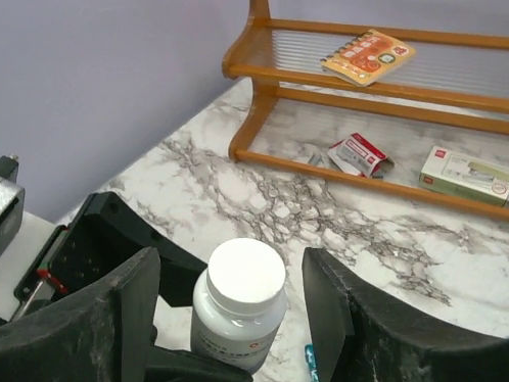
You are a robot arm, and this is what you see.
I'm wondering whether the white pill bottle is less wide than 8.8cm. Answer yes or no.
Answer: Yes.
Measure longest side of the white pill bottle. Use a full sentence.
Answer: The estimate for the length of the white pill bottle is 6.9cm.
